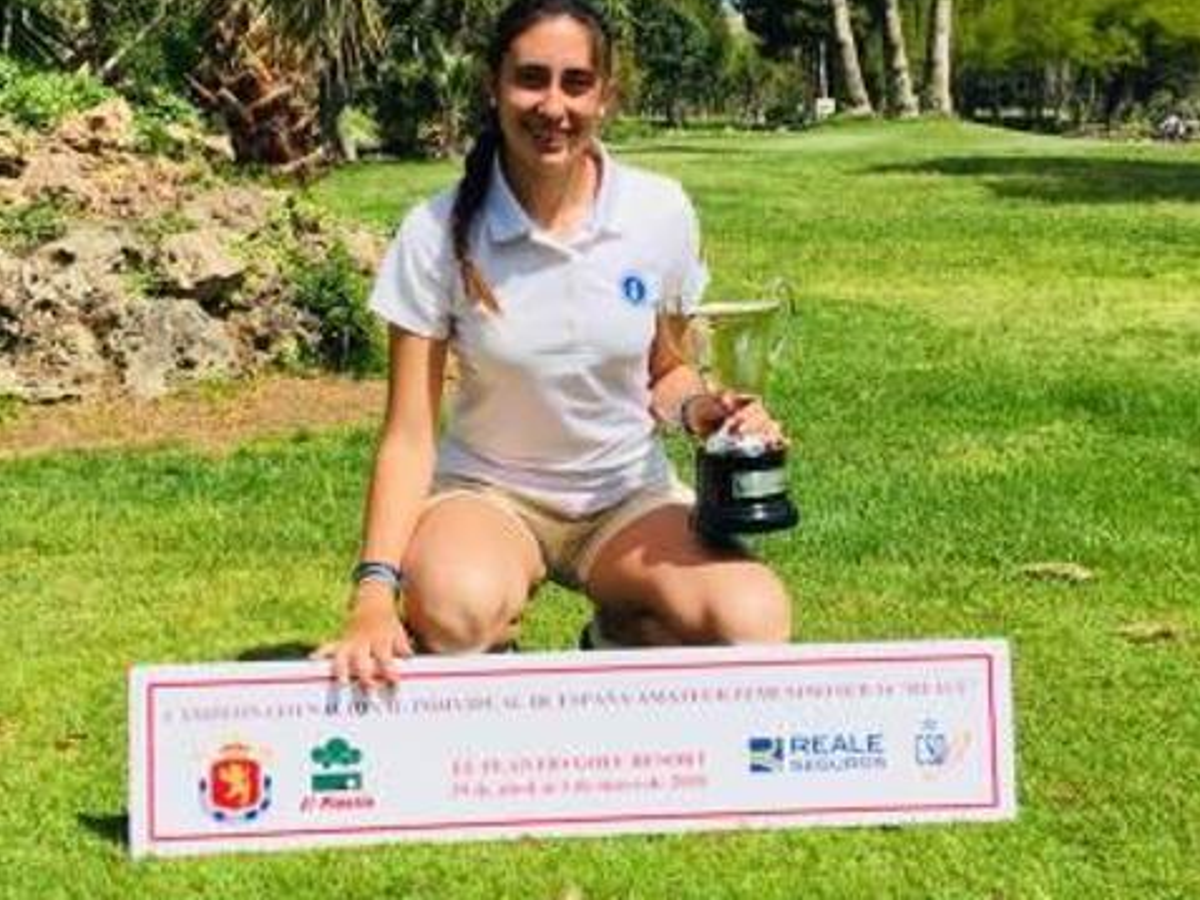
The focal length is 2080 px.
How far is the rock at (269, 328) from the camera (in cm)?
815.6
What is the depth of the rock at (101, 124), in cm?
895.3
